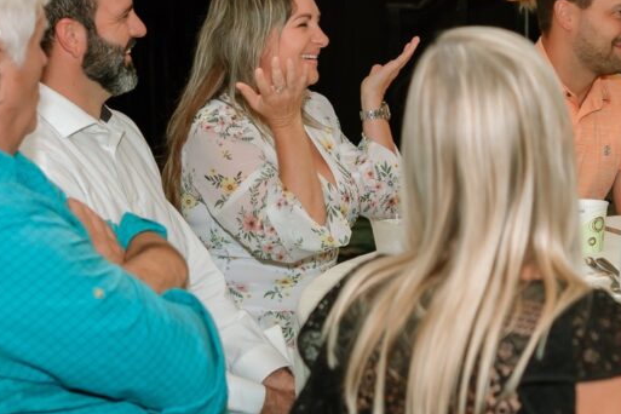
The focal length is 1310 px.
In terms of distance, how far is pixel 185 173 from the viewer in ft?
9.50

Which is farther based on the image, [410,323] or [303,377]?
[303,377]

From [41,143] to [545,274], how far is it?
1368 millimetres

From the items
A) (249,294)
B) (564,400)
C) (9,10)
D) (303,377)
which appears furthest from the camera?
(249,294)

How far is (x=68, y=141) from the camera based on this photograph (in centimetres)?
262

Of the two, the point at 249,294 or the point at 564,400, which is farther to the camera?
the point at 249,294

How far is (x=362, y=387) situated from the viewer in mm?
1518

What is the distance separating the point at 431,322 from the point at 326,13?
19.4ft

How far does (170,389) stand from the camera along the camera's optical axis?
1793 millimetres

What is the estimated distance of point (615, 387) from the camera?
1396 mm

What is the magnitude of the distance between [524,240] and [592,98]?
228cm

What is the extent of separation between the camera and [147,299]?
1.75 meters

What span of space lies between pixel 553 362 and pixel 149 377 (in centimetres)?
60

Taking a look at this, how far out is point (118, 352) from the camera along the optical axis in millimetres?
1720

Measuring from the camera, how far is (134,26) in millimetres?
2923

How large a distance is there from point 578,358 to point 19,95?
0.86m

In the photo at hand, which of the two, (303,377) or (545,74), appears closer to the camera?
(545,74)

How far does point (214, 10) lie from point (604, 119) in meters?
1.19

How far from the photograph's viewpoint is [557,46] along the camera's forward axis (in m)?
3.70

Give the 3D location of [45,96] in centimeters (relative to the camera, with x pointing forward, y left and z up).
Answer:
(262, 53, 22)

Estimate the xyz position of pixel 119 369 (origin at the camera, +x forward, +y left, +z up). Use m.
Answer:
(1.73, 0.25, -0.21)

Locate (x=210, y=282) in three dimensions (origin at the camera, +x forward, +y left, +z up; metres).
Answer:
(2.75, 0.21, -0.16)

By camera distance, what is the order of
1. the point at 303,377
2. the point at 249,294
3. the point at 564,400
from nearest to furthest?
1. the point at 564,400
2. the point at 303,377
3. the point at 249,294
